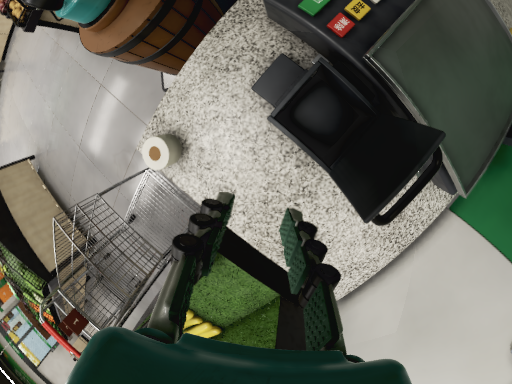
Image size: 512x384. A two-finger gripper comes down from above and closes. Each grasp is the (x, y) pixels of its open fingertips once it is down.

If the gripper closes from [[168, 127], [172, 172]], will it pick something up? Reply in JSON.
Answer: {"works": true}

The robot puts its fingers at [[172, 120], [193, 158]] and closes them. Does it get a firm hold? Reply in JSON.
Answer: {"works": false, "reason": "misses"}

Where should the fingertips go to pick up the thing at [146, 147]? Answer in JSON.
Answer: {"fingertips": [[158, 130], [170, 171]]}

